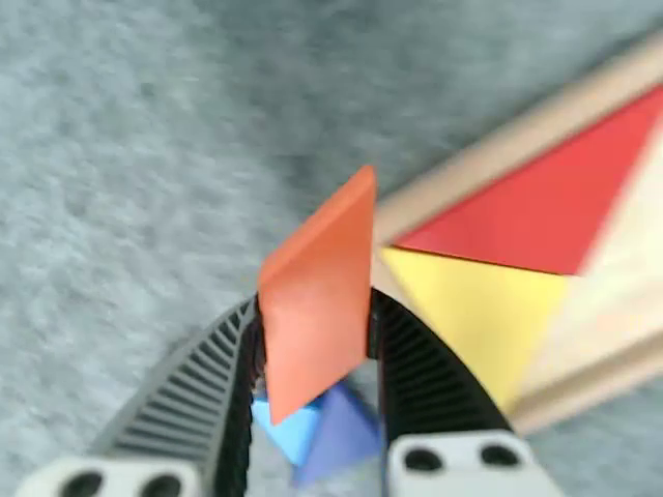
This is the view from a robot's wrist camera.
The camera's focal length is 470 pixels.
Question: What is the distance between the camera and the dark blue triangle at <340, 435>? (in centimeters) Digits only.
Answer: 20.2

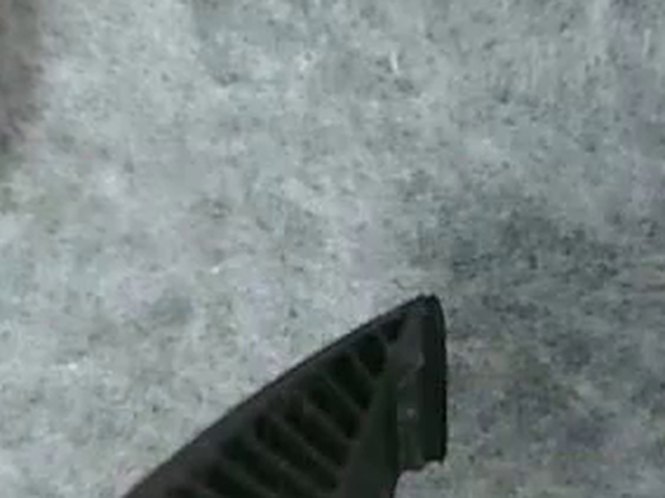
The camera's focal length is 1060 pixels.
Question: What is the distance between the camera and the surface at <626, 435>? (in centimeters) Digits only.
Answer: 14.0

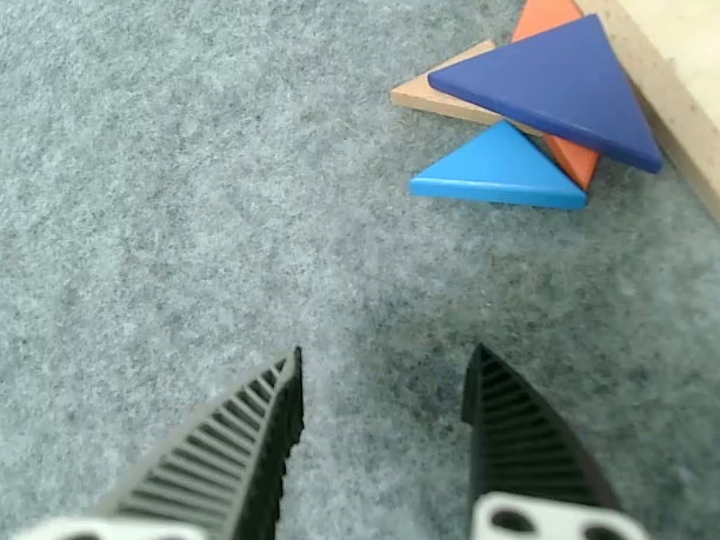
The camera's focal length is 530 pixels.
Question: What is the distance between the camera and the surface at <5, 234>? (in centimeters) Digits only.
Answer: 19.2

